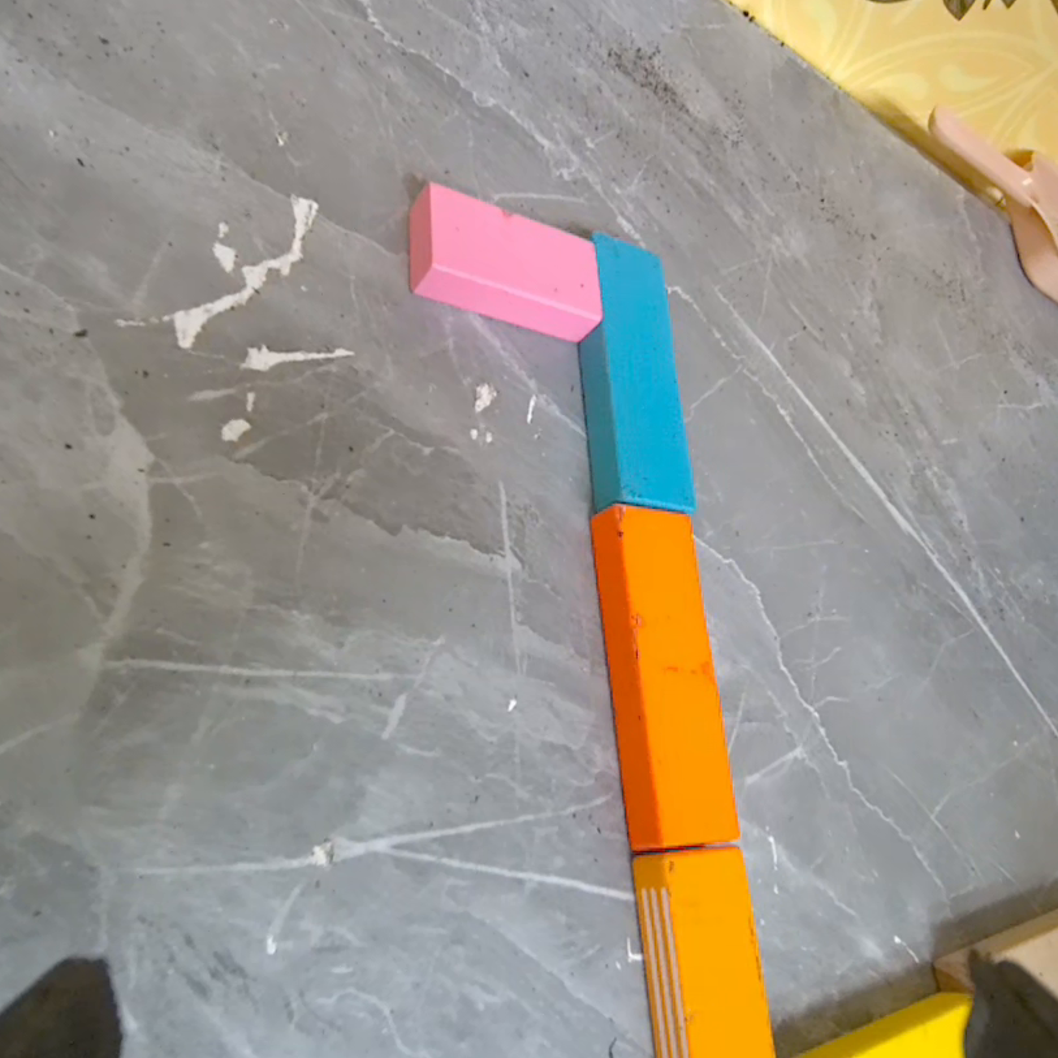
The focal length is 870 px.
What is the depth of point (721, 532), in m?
0.29
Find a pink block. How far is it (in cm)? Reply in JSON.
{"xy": [495, 260], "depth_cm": 25.8}
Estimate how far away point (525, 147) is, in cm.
30.4
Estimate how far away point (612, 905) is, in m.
0.23
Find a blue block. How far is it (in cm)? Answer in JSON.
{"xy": [625, 358], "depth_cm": 27.6}
